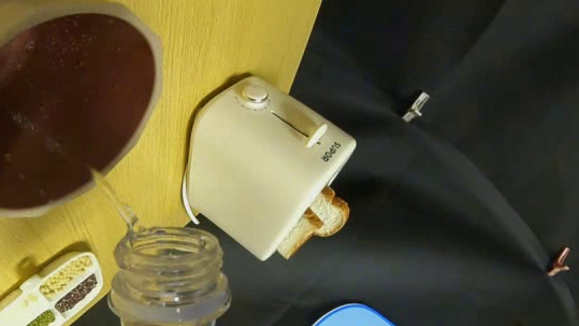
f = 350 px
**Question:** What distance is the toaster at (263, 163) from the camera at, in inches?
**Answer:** 13.2

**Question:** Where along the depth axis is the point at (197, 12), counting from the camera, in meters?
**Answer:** 0.243

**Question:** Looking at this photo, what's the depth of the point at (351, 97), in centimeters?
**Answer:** 99.0

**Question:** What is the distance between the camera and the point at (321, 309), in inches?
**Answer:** 24.6

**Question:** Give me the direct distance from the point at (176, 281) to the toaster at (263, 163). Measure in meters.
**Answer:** 0.259

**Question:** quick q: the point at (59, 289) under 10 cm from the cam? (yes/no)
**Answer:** no

